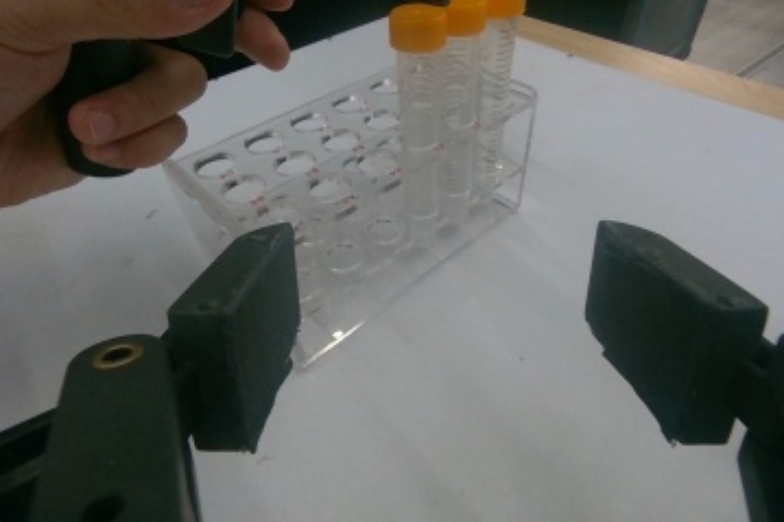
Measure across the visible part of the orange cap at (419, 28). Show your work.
Actual size ≈ 2.0 cm
Endpoints: (389, 28), (446, 28)
Size in pixels = 446 − 389 = 57 px
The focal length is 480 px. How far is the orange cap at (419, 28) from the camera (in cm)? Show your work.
Distance = focal length × actual size / size in pixels = 480 × 2.0 / 57 = 16.8 cm
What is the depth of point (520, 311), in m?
0.23
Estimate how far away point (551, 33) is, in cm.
51.3
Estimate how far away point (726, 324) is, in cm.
7.0
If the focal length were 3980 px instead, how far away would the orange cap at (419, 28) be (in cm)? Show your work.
Distance = focal length × actual size / size in pixels = 3980 × 2.0 / 57 = 139.6 cm
